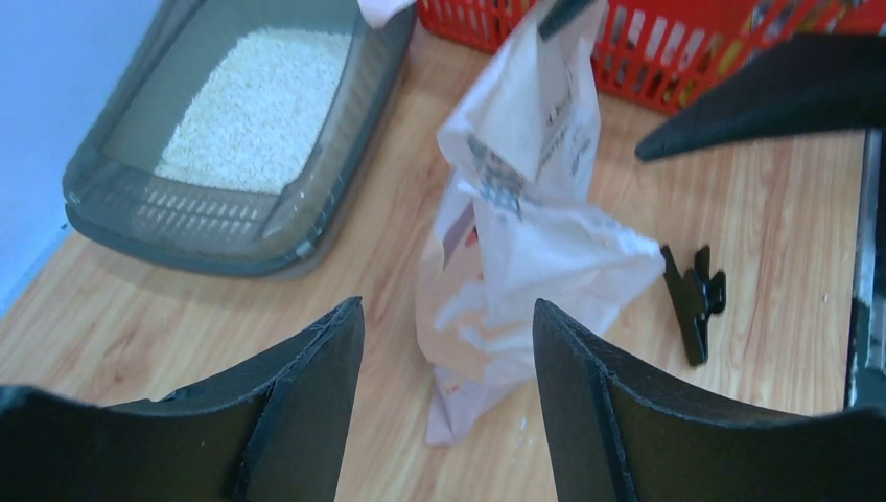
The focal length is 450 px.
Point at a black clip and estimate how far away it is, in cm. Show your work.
Position in the image: (696, 292)
Endpoints: (674, 307), (725, 293)
Span in pixels = √((725 − 674)² + (307 − 293)²) = 53 px
True span ≈ 4.1 cm
Distance from the camera = focal length × true span ÷ span in pixels = 450 × 4.1 ÷ 53 = 34.8 cm
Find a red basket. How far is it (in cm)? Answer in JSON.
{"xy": [699, 39], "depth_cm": 36.0}
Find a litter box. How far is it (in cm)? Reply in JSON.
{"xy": [213, 175], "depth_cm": 47.0}
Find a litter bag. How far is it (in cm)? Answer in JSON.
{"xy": [525, 245], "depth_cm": 19.7}
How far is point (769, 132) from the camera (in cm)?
15.8
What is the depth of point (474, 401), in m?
0.33
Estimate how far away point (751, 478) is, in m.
0.05
